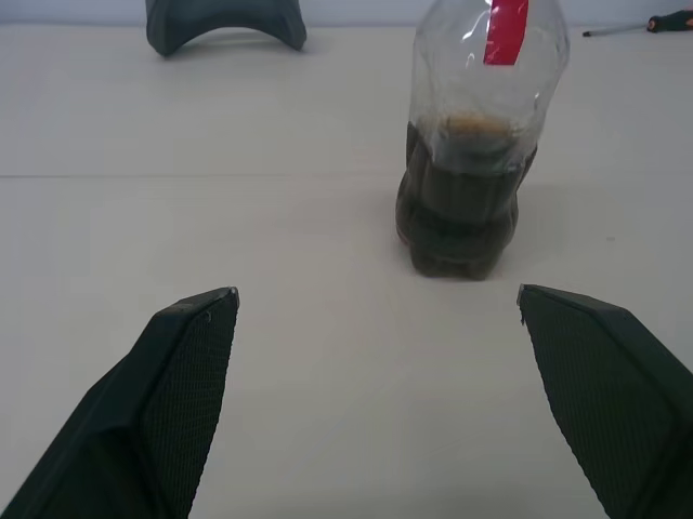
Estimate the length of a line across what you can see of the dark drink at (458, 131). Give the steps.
Physical size ≈ 5.9 cm
Edges: (407, 126), (539, 140)
Size in pixels = √((539 − 407)² + (140 − 126)²) = 133 px
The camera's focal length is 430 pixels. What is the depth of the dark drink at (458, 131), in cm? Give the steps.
Distance = focal length × physical size / size in pixels = 430 × 5.9 / 133 = 19.1 cm
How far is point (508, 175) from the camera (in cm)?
18.4
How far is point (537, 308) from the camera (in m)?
0.094
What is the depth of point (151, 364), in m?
0.064
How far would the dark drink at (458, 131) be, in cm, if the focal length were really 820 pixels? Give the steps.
Distance = focal length × physical size / size in pixels = 820 × 5.9 / 133 = 36.4 cm
